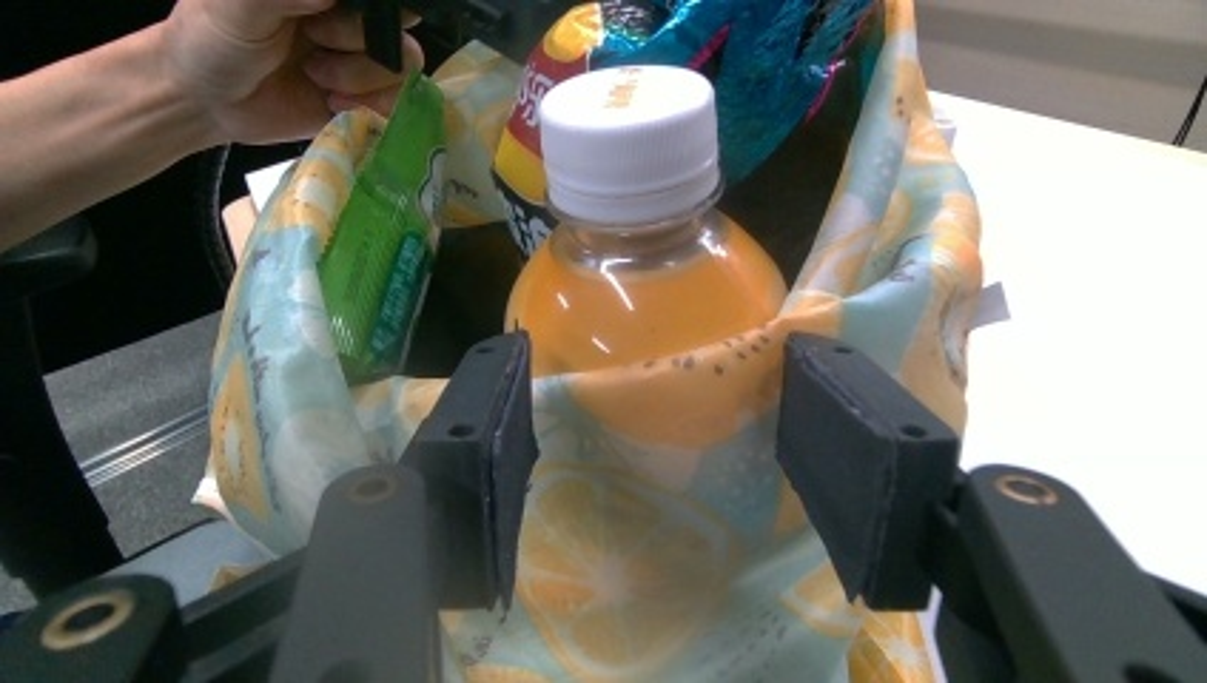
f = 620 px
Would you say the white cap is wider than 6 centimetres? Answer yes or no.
no
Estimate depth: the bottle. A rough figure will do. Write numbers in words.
ten centimetres
